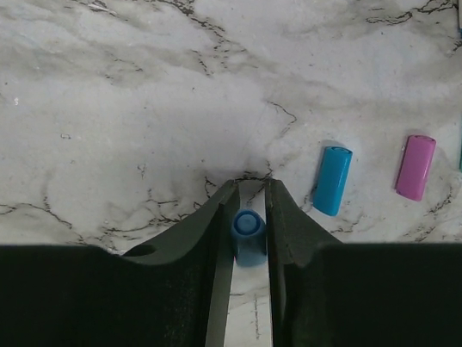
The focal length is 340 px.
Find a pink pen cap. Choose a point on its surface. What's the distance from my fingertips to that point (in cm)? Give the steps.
Where the fingertips would meet: at (251, 186), depth ≈ 14.9 cm
Pink pen cap: at (413, 174), depth ≈ 16.3 cm
Forward = object depth − fingertip depth = 16.3 − 14.9 = 1.4 cm
Right of the fingertips ≈ 7.8 cm
Down from the fingertips ≈ -0.4 cm
Total distance = √(forward² + right² + down²) = √(1.4² + 7.8² + (-0.4)²) = 7.9 cm
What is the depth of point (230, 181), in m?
0.14
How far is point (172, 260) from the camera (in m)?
0.06
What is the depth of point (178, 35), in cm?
12.8
